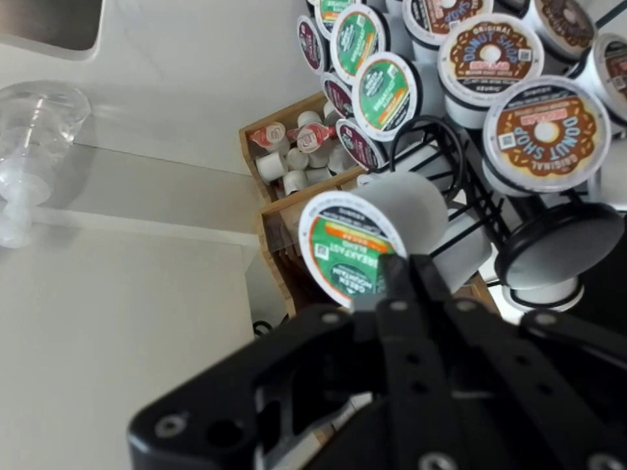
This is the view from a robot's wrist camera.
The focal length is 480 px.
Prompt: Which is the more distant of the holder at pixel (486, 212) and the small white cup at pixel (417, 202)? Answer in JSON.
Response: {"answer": "holder"}

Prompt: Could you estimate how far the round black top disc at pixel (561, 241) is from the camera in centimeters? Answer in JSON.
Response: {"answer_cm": 23.7}

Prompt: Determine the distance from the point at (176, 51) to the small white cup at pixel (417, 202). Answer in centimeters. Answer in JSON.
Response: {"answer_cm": 37.3}

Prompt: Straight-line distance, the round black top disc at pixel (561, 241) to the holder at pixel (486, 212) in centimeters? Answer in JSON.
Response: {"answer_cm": 4.0}

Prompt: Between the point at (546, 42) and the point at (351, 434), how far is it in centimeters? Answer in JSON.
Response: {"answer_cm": 23.6}

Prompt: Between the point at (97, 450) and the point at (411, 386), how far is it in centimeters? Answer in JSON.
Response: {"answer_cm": 35.1}

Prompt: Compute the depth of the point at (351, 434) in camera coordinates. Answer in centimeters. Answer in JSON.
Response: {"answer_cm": 8.6}

